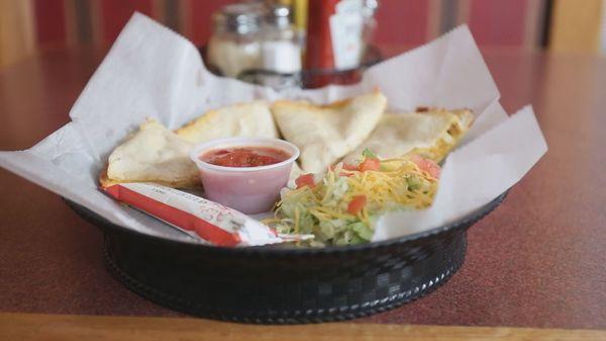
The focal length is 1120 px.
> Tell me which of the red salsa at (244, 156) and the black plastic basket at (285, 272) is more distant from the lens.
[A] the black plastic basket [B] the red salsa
[B] the red salsa
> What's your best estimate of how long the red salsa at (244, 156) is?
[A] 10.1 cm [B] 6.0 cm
[B] 6.0 cm
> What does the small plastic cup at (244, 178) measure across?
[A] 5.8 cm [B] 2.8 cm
[A] 5.8 cm
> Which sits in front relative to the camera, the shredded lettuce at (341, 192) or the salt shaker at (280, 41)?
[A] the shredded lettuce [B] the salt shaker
[A] the shredded lettuce
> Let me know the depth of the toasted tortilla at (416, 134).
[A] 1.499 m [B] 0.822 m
[B] 0.822 m
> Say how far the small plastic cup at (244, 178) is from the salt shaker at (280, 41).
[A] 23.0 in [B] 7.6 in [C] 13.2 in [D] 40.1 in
[C] 13.2 in
